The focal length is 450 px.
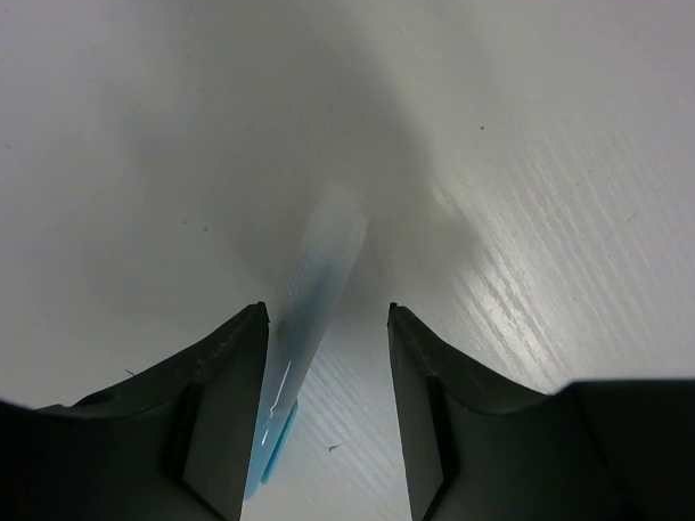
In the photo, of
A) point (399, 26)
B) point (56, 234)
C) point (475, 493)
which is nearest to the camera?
point (475, 493)

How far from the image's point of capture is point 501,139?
0.147 m

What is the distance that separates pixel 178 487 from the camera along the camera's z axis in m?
0.072

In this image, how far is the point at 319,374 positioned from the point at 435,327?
0.048m

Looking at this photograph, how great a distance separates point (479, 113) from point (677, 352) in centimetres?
11.6

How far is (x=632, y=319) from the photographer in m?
0.162

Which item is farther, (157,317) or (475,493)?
(157,317)

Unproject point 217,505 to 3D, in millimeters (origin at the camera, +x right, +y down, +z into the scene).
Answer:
(-27, 51, 93)

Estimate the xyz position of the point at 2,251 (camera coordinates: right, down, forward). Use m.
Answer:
(-0.128, -0.003, 0.164)

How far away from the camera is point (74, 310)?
0.555ft

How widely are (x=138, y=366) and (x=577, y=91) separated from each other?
186 mm

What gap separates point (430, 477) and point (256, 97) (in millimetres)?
122

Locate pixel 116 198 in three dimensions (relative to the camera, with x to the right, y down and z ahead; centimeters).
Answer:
(-8.2, -2.2, 15.7)

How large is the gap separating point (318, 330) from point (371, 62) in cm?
9.4

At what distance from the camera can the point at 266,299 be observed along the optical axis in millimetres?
164

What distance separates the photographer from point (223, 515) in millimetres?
98

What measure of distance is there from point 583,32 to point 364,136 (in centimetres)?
7.5

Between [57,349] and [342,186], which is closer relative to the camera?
[342,186]

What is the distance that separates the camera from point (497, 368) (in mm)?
169

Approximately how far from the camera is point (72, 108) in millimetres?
150

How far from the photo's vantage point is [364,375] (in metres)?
0.171

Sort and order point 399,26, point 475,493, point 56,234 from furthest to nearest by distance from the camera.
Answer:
point 56,234 > point 399,26 > point 475,493
